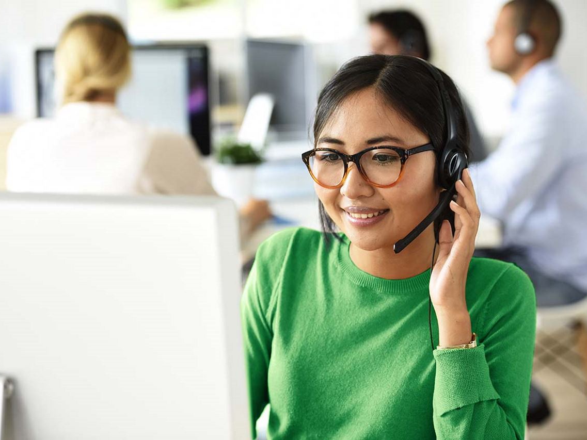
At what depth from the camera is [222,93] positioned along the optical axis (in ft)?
17.4

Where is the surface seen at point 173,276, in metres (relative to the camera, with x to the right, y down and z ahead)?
(-0.08, 0.04, 0.54)

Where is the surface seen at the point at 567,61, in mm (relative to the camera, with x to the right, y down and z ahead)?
(1499, -870, 4316)

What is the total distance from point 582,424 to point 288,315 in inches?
81.6

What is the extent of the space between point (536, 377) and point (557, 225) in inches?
39.6

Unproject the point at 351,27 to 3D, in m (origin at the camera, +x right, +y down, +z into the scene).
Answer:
(0.42, -1.39, 5.68)

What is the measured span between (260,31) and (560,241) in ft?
11.5

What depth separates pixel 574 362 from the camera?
11.2 ft

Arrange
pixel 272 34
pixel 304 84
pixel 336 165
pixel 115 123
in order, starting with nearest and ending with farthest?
pixel 336 165 → pixel 115 123 → pixel 304 84 → pixel 272 34

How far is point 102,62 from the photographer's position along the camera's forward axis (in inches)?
77.1

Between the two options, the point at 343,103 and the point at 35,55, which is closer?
the point at 343,103

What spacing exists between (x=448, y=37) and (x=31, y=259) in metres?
5.31

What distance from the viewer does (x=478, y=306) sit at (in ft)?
3.07

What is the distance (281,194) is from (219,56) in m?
2.84

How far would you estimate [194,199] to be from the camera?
21.2 inches

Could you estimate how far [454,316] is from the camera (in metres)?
0.86

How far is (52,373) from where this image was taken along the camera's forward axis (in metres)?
0.60

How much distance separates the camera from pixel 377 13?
118 inches

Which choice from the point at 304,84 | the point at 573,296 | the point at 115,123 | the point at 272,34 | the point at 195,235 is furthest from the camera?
the point at 272,34

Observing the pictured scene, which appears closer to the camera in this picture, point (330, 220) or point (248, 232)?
point (330, 220)

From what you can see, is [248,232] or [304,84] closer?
[248,232]

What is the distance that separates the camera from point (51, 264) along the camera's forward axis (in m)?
0.57

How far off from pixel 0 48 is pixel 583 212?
3.32 m
